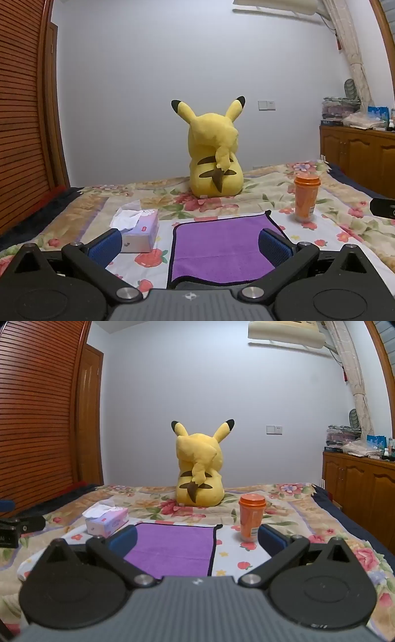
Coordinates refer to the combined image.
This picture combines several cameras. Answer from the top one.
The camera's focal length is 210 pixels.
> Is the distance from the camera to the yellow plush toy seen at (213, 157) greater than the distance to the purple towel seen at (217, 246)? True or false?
true
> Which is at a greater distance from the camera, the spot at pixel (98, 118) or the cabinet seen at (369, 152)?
Looks like the spot at pixel (98, 118).
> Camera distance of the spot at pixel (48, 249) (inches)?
18.1 inches, roughly.
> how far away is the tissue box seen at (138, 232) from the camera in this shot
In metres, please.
Looks like 0.472 metres.
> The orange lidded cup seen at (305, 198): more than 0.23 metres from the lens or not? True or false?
true
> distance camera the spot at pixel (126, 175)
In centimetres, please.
I'd say 188.9 centimetres.
